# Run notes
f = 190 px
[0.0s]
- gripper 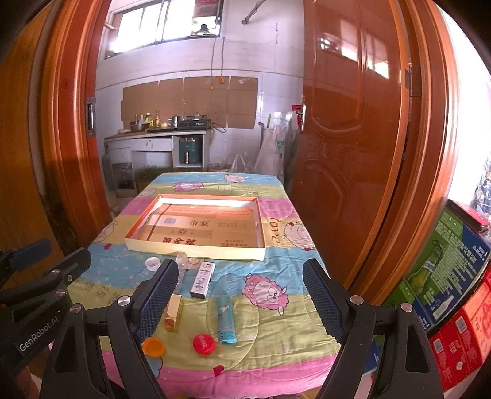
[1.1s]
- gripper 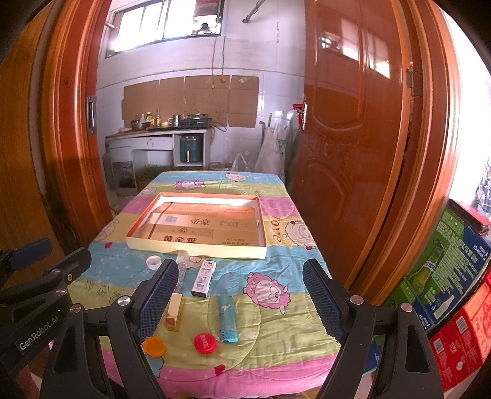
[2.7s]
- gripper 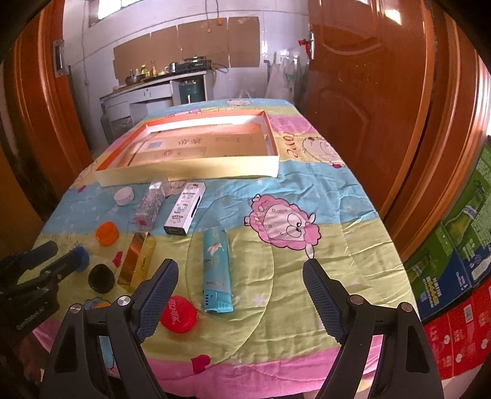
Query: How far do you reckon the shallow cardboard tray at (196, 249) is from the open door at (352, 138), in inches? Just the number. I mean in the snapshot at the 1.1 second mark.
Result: 26.3
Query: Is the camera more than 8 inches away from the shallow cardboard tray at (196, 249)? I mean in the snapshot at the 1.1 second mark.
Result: Yes.
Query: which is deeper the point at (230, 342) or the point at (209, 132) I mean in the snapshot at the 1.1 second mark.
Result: point at (209, 132)
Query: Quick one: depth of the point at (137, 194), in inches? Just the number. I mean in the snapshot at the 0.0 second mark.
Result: 77.8
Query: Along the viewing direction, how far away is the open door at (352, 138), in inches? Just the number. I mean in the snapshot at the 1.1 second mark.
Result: 23.6
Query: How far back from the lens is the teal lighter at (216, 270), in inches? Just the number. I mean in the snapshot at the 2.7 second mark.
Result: 5.9
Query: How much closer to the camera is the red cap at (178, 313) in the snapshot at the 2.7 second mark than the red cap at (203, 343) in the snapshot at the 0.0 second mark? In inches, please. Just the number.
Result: 3.2
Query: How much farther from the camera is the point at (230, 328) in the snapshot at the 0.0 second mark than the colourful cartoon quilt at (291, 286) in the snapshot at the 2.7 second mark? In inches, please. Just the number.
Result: 3.3
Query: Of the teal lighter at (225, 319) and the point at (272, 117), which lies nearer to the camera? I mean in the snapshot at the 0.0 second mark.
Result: teal lighter at (225, 319)
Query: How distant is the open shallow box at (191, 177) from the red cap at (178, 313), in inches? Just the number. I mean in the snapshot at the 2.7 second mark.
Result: 7.3
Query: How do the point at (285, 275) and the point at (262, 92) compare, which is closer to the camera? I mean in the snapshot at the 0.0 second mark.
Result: point at (285, 275)
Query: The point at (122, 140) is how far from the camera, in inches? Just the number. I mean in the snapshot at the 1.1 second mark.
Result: 66.4
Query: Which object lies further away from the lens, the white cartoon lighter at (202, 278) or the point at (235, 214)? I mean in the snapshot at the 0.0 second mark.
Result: point at (235, 214)
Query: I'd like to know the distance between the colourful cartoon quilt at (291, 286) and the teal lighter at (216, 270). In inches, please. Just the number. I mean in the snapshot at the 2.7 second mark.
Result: 2.5
